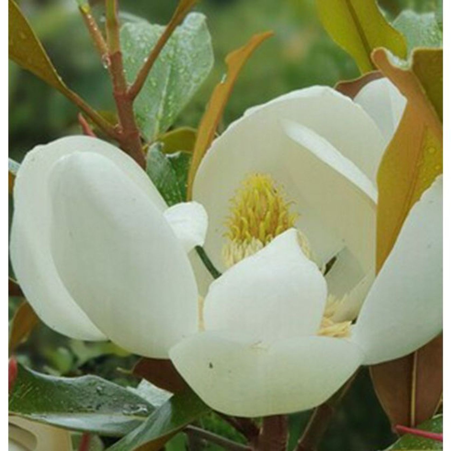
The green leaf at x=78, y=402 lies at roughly 31.9 in from the camera.
